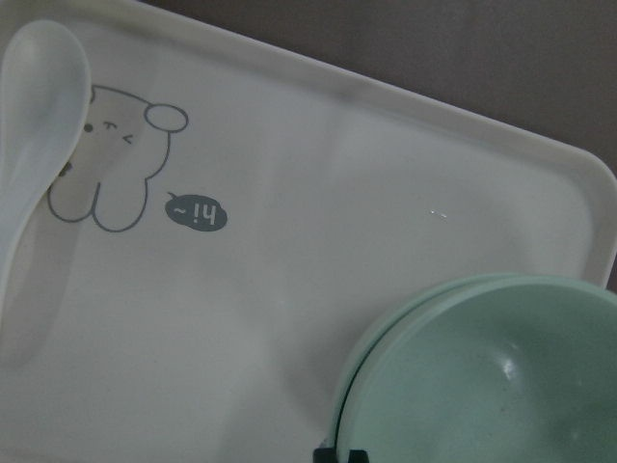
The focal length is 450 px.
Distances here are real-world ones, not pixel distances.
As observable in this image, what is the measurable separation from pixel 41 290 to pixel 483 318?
0.195 metres

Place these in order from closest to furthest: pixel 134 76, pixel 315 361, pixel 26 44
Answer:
1. pixel 26 44
2. pixel 134 76
3. pixel 315 361

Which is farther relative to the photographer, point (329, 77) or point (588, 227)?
point (588, 227)

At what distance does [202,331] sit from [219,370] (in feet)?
0.068

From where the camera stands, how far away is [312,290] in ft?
0.712

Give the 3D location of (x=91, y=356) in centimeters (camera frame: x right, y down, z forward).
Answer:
(-10.0, 5.6, 20.6)

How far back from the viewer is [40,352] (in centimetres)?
20.3

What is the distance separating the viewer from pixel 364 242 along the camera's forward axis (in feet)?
0.717

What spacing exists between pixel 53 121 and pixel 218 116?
0.223 ft

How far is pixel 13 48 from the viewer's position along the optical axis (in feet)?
0.573

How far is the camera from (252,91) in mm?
206

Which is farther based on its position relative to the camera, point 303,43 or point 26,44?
point 303,43

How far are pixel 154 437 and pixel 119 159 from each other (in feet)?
0.429

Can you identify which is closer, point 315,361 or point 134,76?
point 134,76

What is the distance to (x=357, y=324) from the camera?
8.70 inches

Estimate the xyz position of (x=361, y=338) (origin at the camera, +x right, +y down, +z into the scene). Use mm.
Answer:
(25, 51, 219)

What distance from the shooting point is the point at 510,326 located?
0.629 feet

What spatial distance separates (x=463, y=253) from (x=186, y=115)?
0.149 metres

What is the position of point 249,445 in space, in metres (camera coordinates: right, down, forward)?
(-0.029, 0.103, 0.218)

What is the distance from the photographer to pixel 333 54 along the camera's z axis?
0.691 feet

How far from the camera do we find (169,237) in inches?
8.14

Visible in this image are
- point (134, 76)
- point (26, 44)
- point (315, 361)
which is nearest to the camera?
point (26, 44)

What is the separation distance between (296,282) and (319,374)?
0.156 feet
